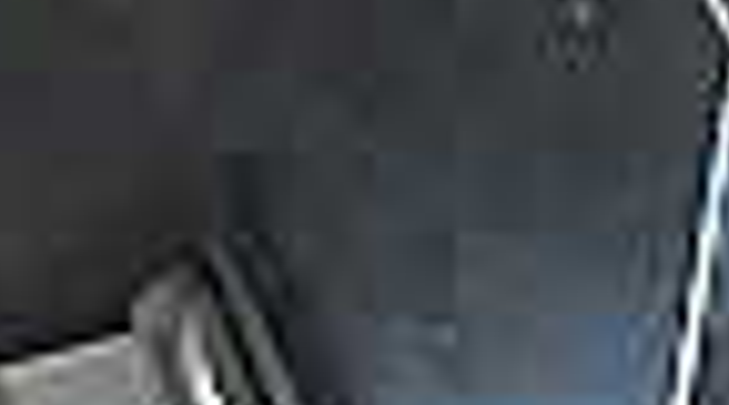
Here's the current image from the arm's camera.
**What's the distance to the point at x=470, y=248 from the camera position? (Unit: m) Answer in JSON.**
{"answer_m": 0.405}

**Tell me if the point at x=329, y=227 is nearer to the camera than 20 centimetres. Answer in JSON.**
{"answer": false}

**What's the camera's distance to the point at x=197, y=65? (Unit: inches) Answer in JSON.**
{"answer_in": 17.9}

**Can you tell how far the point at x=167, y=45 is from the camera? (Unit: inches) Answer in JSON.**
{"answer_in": 18.2}

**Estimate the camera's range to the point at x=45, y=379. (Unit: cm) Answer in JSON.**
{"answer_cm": 26.7}

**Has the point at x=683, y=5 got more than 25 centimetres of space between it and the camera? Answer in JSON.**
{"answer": true}

